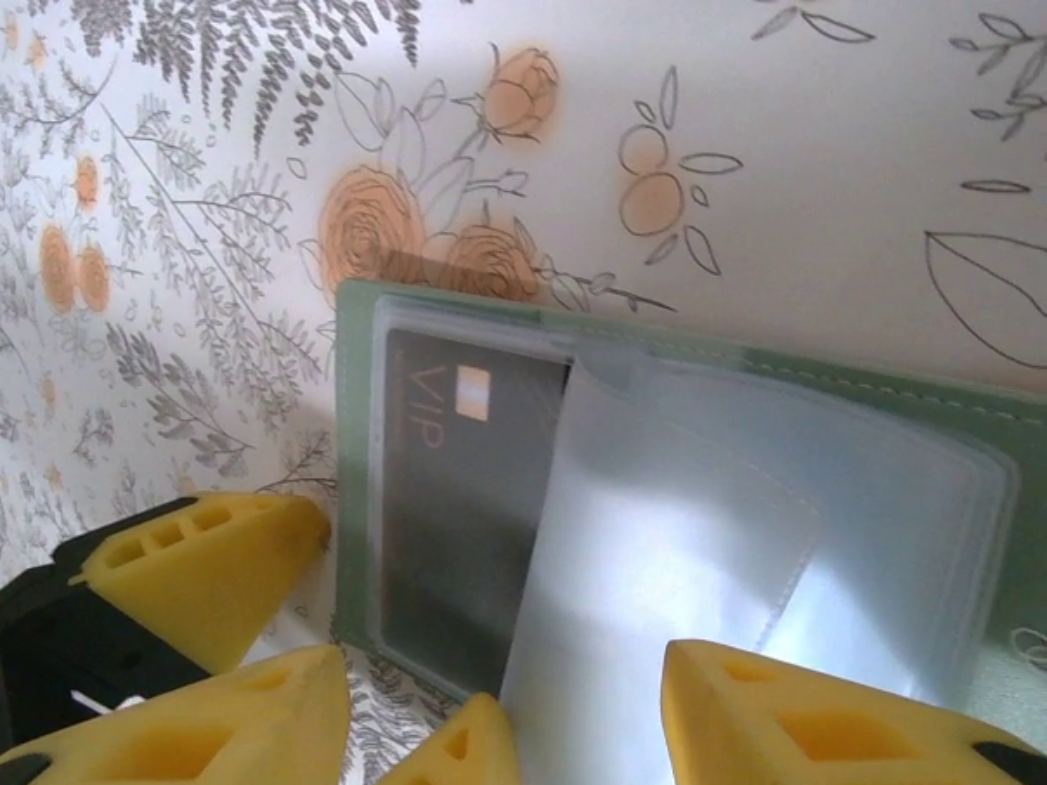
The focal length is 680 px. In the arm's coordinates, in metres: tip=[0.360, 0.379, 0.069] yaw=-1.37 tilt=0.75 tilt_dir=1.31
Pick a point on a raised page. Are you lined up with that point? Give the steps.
Raised page: at (683, 590)
Going straight down, the gripper lands at: (638, 589)
Error right in the picture ≈ 0.008 m
Error up in the picture ≈ 0.001 m
Picture right, in the arm's axes = (cos(yaw), sin(yaw)) = (cos(-1.37), sin(-1.37)) = (0.199, -0.980)
Picture up, in the arm's axes = (-sin(yaw), cos(yaw)) = (0.980, 0.199)
Move = error right × picture right + error up × picture up = 0.008 × (0.199, -0.980) + 0.001 × (0.980, 0.199) = (0.003, -0.008) m
Goal = tip + move = (0.360, 0.379) + (0.003, -0.008) = (0.363, 0.371) m
Length of the move = √(0.003² + (-0.008)²) = 0.009 m
Lined up (within 0.02 m)? 0.009 < 0.02, so yes
